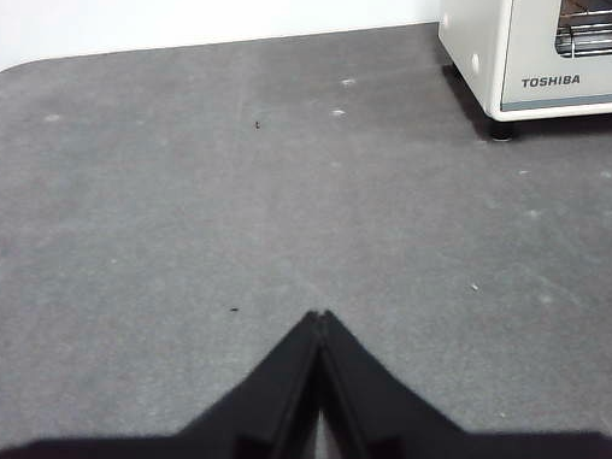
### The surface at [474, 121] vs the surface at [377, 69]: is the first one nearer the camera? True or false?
True

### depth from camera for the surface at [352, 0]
Approximately 70.4 cm

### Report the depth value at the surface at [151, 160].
Approximately 45.9 cm

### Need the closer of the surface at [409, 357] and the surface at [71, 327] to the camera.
The surface at [409, 357]

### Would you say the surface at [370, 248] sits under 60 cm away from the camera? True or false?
True

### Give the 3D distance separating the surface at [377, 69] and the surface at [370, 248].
Approximately 31.4 cm

